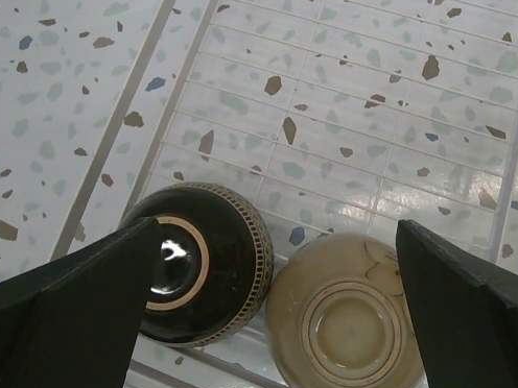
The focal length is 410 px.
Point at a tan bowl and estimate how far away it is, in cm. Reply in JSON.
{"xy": [338, 322], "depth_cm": 21.9}
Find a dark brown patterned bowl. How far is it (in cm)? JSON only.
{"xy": [213, 273], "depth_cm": 23.1}
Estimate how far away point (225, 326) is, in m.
0.246
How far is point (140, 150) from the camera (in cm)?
36.1
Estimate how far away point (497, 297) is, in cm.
7.8
